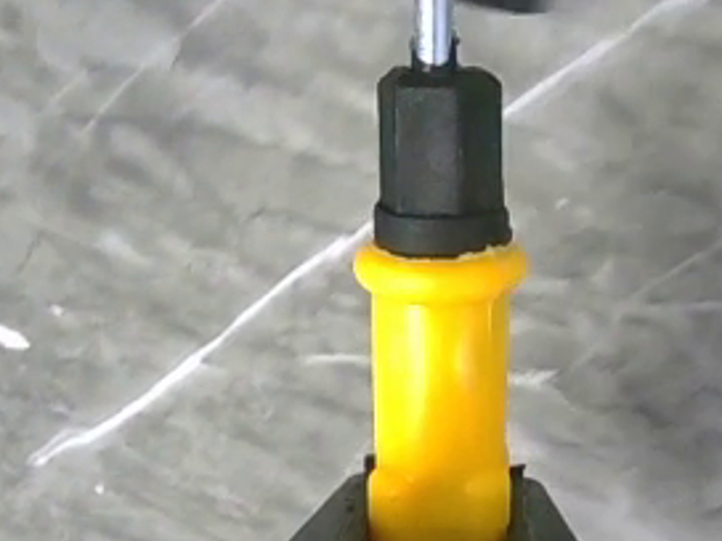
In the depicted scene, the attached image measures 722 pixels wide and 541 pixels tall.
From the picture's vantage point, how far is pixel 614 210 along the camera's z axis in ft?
0.510

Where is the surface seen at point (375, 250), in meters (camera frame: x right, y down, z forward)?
(0.002, -0.002, 0.113)

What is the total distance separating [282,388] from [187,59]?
0.201 ft

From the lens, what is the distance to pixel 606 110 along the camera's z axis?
5.86 inches

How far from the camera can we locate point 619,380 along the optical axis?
6.64 inches

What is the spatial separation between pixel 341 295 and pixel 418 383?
0.229ft

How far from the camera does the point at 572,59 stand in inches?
5.81

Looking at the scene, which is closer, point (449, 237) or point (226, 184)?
point (449, 237)

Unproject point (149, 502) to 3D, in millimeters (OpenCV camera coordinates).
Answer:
(-44, 49, 224)

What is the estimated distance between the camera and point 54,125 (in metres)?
0.186

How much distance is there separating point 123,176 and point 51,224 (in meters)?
0.020

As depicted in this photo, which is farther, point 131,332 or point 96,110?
point 131,332

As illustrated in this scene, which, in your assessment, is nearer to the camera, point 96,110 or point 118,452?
point 96,110

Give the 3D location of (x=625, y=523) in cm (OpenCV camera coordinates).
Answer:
(4.8, 4.6, 18.2)

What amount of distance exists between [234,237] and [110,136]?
0.026 metres

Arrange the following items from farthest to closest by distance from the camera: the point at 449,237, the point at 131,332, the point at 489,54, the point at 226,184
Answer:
the point at 131,332 > the point at 226,184 > the point at 489,54 > the point at 449,237

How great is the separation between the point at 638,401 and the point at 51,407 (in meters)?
0.120

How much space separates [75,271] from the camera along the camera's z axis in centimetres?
20.0

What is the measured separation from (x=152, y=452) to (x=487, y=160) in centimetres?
13.0

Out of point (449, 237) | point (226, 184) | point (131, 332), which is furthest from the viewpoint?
point (131, 332)

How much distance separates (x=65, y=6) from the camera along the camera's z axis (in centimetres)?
17.4

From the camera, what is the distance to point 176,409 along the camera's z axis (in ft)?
0.682

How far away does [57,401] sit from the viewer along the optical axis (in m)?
0.219
